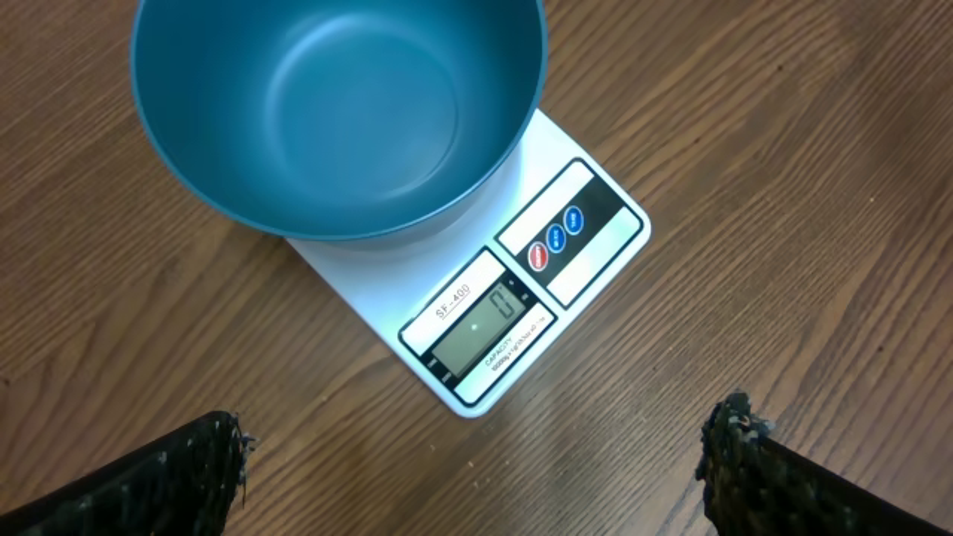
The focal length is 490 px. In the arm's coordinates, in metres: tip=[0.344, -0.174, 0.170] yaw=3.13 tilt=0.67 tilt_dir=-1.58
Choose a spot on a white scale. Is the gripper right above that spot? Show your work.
White scale: at (468, 295)
Spot straight below the gripper: (475, 398)
Gap right in the image ≈ -0.005 m
Gap up in the image ≈ 0.053 m
Image right, in the arm's axes = (cos(yaw), sin(yaw)) = (cos(3.13), sin(3.13)) = (-1.000, 0.012)
Image up, in the arm's axes = (-sin(yaw), cos(yaw)) = (-0.012, -1.000)
Move = gap right × image right + gap up × image up = -0.005 × (-1.000, 0.012) + 0.053 × (-0.012, -1.000) = (0.004, -0.053) m
Goal = tip + move = (0.344, -0.174) + (0.004, -0.053) = (0.348, -0.227) m
Length of the move = √(0.004² + (-0.053)²) = 0.053 m
Lined up (within 0.02 m)? 0.053 ≥ 0.02, so no
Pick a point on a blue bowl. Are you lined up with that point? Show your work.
Blue bowl: at (335, 110)
Spot straight below the gripper: (475, 398)
Gap right in the image ≈ -0.077 m
Gap up in the image ≈ 0.148 m
Image right, in the arm's axes = (cos(yaw), sin(yaw)) = (cos(3.13), sin(3.13)) = (-1.000, 0.012)
Image up, in the arm's axes = (-sin(yaw), cos(yaw)) = (-0.012, -1.000)
Move = gap right × image right + gap up × image up = -0.077 × (-1.000, 0.012) + 0.148 × (-0.012, -1.000) = (0.075, -0.149) m
Goal = tip + move = (0.344, -0.174) + (0.075, -0.149) = (0.419, -0.323) m
Length of the move = √(0.075² + (-0.149)²) = 0.167 m
Lined up (within 0.02 m)? 0.167 ≥ 0.02, so no
